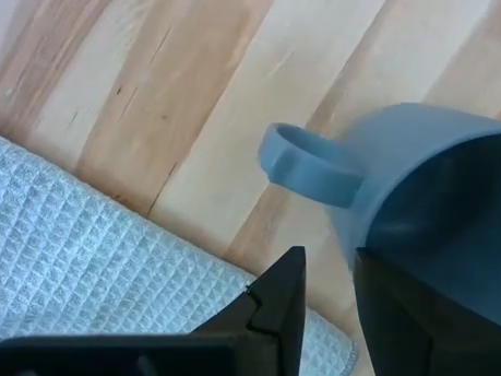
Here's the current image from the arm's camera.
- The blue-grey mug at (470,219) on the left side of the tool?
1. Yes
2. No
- 2
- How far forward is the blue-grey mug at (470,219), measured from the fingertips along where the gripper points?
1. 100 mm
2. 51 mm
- 2
